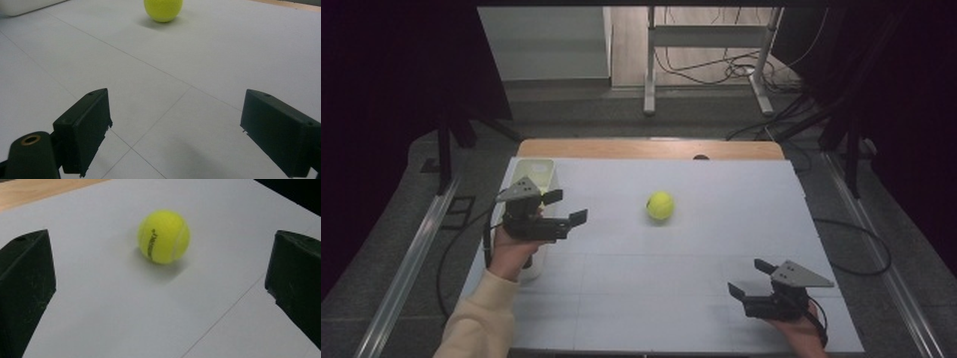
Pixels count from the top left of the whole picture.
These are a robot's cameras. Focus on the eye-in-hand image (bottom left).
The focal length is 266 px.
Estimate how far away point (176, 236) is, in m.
0.311
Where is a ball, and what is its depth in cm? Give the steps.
Location: (164, 235)
Endpoints: (163, 209), (163, 263)
Size in pixels = 263 - 209 = 54 px
True size: about 6.5 cm
Depth = focal length * true size / size in pixels = 266 * 6.5 / 54 = 32.0 cm
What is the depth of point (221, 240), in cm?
41.4
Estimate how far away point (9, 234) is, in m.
0.336
